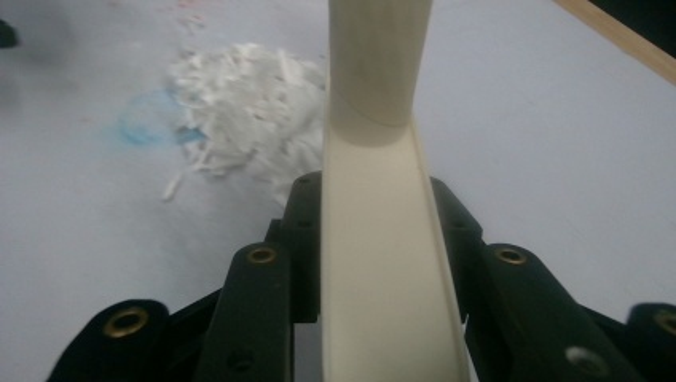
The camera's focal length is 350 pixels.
Question: Can the camera see the shreds right now?
Answer: yes

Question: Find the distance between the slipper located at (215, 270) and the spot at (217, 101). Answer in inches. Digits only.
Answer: not found

Question: distance from camera to the spot at (552, 333)? Answer in inches. Digits only.
Answer: 2.1

Question: Which is further into the scene, the spot at (243, 298) or the spot at (251, 112)?
Answer: spot at (251, 112)

